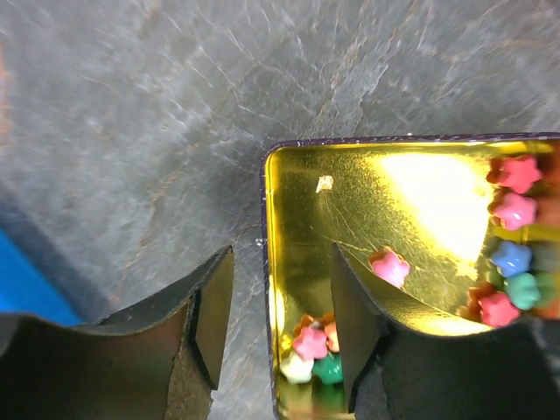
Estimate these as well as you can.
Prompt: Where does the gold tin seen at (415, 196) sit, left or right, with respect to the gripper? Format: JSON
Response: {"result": "right"}

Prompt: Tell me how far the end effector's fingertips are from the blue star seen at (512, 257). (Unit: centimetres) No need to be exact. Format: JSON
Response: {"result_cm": 16}

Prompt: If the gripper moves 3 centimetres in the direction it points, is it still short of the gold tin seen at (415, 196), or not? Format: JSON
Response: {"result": true}

